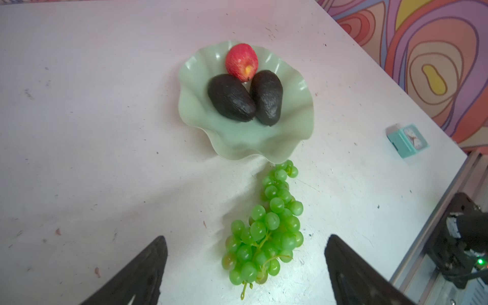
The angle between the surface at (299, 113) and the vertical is 37°.
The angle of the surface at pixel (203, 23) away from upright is 90°.
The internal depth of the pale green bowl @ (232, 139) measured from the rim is 5.8 centimeters.
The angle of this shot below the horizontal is 61°.
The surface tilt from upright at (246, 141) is 90°.
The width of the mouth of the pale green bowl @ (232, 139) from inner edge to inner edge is 20.8 centimeters.
